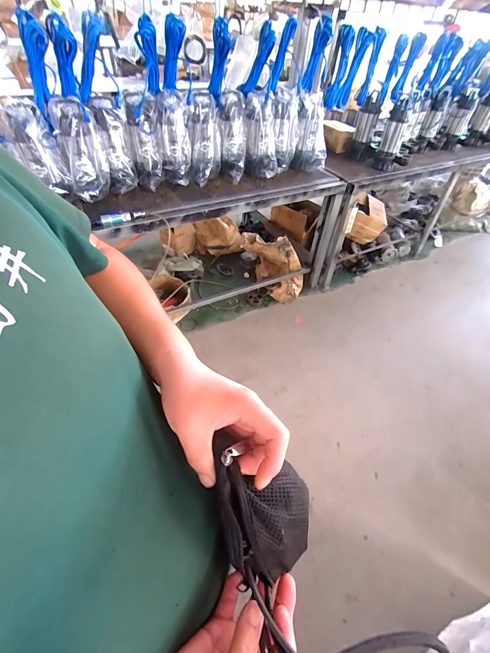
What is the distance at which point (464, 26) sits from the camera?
5.923ft

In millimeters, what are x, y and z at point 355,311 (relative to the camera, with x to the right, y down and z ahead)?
(785, -107, 2198)

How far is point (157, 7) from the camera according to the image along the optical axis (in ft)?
4.455

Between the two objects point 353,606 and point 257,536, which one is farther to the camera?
point 353,606

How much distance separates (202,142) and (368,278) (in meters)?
1.559

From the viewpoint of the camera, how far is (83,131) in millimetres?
1294

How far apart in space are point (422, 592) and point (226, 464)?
1457 mm

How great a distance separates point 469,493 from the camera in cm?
149.8

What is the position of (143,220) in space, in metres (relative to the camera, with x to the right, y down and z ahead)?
(-0.453, -0.475, 1.384)

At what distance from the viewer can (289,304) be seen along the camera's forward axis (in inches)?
86.17

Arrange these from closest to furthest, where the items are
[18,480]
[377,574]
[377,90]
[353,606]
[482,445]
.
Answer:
[18,480] < [353,606] < [377,574] < [482,445] < [377,90]

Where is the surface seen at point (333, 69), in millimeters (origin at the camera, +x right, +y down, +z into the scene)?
(475, -1388, 1665)

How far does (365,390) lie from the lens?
6.223 ft

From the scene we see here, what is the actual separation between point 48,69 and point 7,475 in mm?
1646

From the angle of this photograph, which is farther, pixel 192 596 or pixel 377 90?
pixel 377 90

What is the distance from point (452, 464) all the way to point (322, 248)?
150.3 centimetres

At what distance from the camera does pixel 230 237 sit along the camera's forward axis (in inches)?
95.21

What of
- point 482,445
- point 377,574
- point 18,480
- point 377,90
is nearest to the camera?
point 18,480

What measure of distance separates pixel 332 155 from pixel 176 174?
42.60 inches

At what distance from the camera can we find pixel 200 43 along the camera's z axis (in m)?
1.546

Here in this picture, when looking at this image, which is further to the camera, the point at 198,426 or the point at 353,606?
the point at 353,606

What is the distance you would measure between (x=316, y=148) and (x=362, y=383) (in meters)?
1.448

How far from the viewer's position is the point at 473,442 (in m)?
1.611
